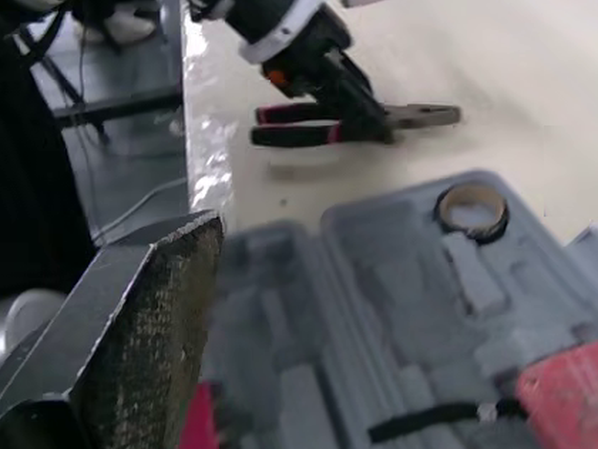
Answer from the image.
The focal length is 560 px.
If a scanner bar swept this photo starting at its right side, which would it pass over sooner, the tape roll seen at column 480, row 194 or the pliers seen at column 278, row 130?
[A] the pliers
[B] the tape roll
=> [B] the tape roll
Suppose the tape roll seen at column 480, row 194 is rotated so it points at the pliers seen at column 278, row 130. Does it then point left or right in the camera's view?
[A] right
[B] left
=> [B] left
